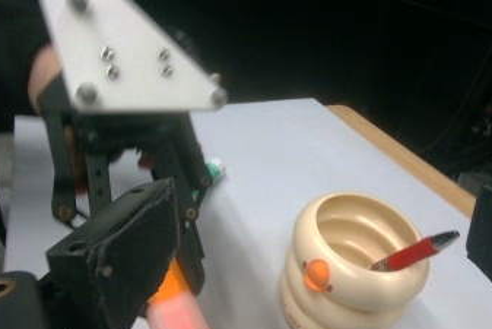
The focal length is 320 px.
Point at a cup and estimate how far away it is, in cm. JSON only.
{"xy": [343, 300], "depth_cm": 20.6}
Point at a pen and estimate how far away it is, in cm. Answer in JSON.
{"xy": [431, 244], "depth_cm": 19.1}
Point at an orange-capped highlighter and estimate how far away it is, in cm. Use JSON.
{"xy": [177, 323], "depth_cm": 16.7}
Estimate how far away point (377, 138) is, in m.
0.63
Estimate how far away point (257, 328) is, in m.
0.26
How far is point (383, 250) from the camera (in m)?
0.28
